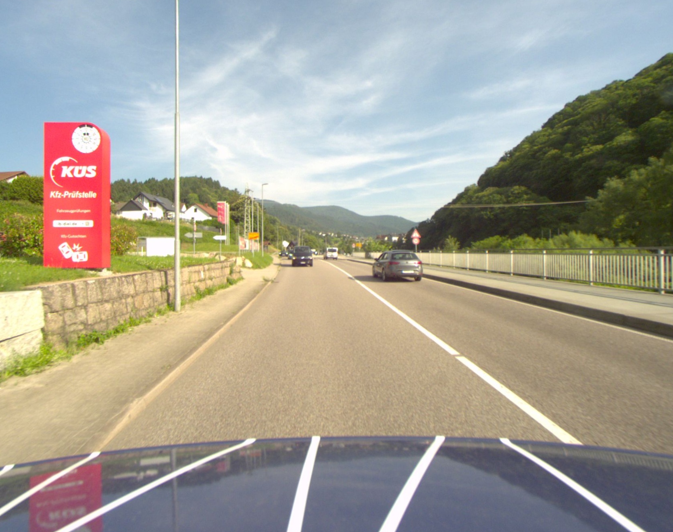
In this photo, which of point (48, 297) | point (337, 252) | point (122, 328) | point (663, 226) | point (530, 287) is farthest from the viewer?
point (663, 226)

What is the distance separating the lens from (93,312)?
18.9 feet

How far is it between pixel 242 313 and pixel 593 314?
7.87 meters

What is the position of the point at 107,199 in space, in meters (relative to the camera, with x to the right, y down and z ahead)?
(-4.92, -1.42, 7.54)

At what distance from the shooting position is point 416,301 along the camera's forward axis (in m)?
11.5

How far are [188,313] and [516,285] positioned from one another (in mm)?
11241

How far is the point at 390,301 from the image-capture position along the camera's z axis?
38.0ft

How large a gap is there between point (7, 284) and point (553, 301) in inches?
455

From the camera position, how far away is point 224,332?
282 inches

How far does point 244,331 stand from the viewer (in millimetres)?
7657

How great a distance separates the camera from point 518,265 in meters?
16.4

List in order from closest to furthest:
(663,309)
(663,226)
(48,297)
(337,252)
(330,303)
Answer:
(48,297) < (663,309) < (330,303) < (337,252) < (663,226)

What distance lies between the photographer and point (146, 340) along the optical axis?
20.9 ft

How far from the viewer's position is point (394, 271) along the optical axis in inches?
608

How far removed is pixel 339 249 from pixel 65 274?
51.4 m

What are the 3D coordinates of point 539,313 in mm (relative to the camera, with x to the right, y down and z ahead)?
(4854, 1131, 9153)

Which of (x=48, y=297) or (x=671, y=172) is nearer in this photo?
(x=48, y=297)

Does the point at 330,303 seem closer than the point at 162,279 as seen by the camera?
No

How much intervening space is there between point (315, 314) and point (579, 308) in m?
6.14

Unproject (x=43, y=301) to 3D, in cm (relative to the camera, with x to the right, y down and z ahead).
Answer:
(-395, 47, 474)

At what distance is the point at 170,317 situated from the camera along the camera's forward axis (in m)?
8.27

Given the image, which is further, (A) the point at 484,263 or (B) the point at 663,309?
(A) the point at 484,263

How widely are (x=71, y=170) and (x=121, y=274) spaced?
2394mm
